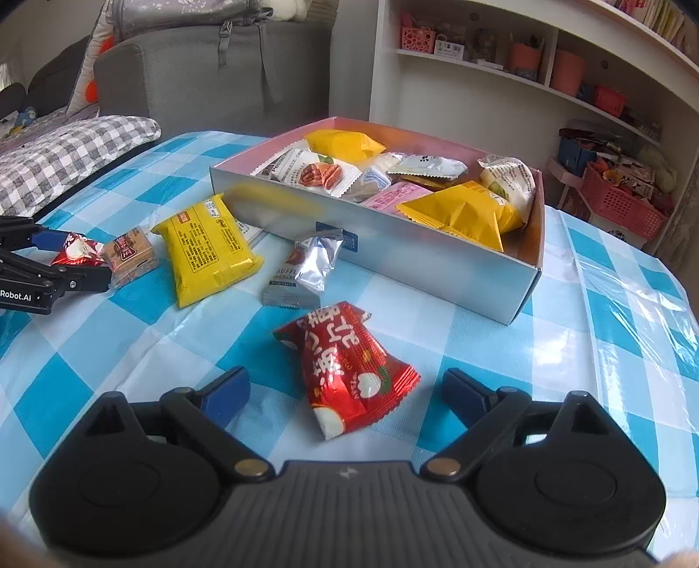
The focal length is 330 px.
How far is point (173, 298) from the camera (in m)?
0.192
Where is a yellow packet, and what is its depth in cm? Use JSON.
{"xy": [209, 253], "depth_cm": 19.2}
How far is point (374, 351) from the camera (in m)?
0.130
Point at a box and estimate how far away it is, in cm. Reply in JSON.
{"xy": [464, 273], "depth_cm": 17.7}
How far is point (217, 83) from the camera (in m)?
0.521
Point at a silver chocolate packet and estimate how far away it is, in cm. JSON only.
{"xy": [297, 285], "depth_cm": 18.4}
